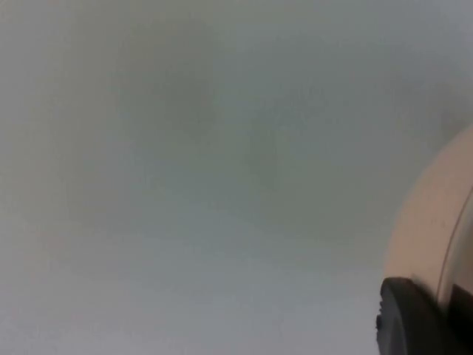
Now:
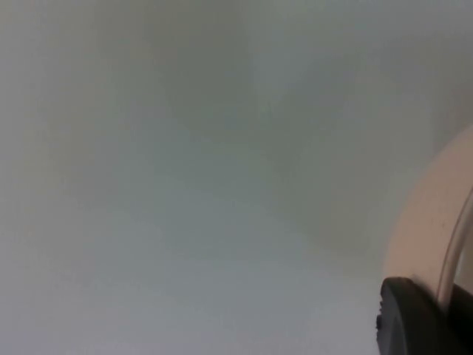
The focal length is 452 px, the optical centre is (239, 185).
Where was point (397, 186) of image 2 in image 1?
[385, 212]
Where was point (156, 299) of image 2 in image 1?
[179, 315]
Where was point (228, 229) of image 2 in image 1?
[242, 252]
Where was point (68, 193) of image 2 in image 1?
[104, 223]
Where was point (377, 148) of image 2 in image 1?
[366, 180]
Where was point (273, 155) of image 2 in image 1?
[280, 188]
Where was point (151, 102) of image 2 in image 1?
[176, 145]
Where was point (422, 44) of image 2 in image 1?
[398, 96]
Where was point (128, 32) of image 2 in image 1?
[158, 89]
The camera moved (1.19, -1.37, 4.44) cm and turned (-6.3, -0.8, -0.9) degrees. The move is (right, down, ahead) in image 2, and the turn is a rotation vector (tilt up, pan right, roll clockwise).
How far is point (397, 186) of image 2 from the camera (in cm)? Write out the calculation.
Match in image 1: (385, 212)
Lens distortion: small
Corrected for the turn = (385, 212) rotated by (6.3, 0.8, 0.9) degrees = (392, 165)
Parallax in y = 165 - 186 = -21 px
Pixels from centre = 165 - 185 = -20 px
Depth = (focal length * move down - pixels from centre * move ahead) / parallax = (452 * (-1.37) - (-20) * 4.44) / (-21) = (-619.24 - (-88.8)) / (-21) = -530.44 / (-21) = 25.3 cm
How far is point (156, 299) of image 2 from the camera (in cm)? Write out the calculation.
Match in image 1: (179, 315)
Lens distortion: small
Corrected for the turn = (179, 315) rotated by (6.3, 0.8, 0.9) degrees = (185, 262)
Parallax in y = 262 - 299 = -37 px
Pixels from centre = 262 - 185 = 77 px
Depth = (focal length * move down - pixels from centre * move ahead) / parallax = (452 * (-1.37) - 77 * 4.44) / (-37) = (-619.24 - 341.88) / (-37) = -961.12 / (-37) = 26.0 cm
